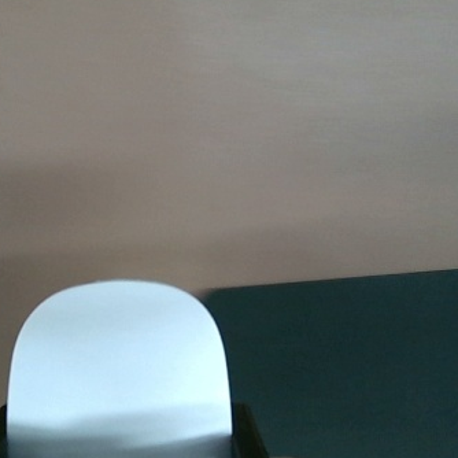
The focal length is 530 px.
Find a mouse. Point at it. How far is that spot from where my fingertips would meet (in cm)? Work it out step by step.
Where the fingertips would meet: pixel (125, 427), depth ≈ 16.4 cm
Mouse: pixel (119, 401), depth ≈ 13.6 cm
Forward = object depth - fingertip depth = 13.6 - 16.4 = -2.8 cm
Right of the fingertips ≈ 0.0 cm
Down from the fingertips ≈ -1.8 cm
Distance = √(forward² + right² + down²) = √((-2.8)² + 0.0² + (-1.8)²) = 3.3 cm
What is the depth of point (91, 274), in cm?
26.3
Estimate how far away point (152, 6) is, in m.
0.239
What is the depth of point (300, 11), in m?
0.245
